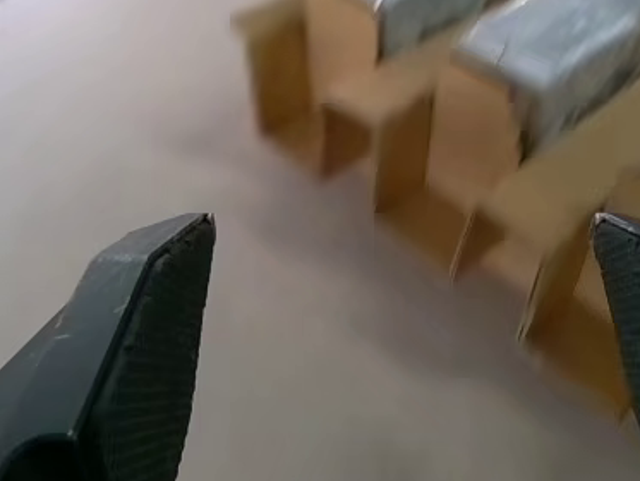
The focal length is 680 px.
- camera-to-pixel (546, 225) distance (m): 0.125
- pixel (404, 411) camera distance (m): 0.133
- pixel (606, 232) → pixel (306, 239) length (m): 0.079
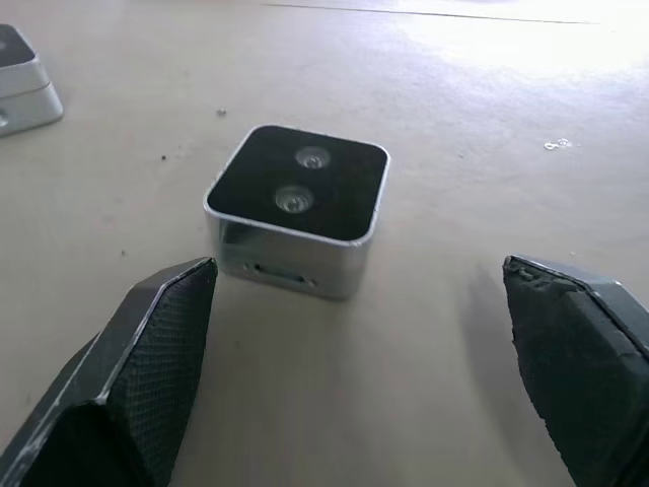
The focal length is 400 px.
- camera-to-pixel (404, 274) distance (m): 0.115
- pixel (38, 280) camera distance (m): 0.105
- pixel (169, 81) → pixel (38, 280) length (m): 0.112
